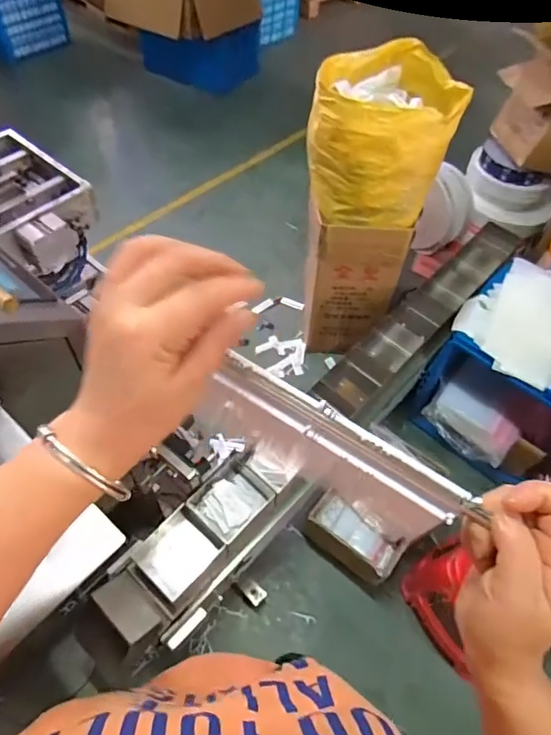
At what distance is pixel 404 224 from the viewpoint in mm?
1298

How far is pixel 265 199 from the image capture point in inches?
88.39

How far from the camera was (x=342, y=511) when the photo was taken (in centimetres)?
133.6

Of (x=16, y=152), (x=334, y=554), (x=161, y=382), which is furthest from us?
(x=334, y=554)

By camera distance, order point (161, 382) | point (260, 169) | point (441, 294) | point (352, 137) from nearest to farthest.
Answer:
point (161, 382) < point (352, 137) < point (441, 294) < point (260, 169)

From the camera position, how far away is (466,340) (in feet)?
4.143

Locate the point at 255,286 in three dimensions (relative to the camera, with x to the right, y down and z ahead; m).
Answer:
(-0.011, -0.046, 0.276)

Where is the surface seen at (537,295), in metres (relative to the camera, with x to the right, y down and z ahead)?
(0.729, -0.199, 1.352)

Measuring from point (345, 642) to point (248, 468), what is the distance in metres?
0.532

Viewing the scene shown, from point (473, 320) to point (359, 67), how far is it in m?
0.752

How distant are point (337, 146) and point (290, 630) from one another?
47.86 inches

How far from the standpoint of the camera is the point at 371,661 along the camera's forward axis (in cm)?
119.7

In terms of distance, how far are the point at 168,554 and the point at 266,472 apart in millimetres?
292

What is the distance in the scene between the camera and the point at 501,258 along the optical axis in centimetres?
152.7

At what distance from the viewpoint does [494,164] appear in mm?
1849

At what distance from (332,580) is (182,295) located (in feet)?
4.020

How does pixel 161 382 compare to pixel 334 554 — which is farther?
pixel 334 554

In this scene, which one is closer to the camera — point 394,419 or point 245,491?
point 245,491

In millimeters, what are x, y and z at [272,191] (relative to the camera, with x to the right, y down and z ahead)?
(-15, -817, 2250)

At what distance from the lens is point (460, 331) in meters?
1.283

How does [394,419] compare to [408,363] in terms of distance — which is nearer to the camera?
[408,363]

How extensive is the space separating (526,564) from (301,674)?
7.76 inches

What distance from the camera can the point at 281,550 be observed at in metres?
1.343
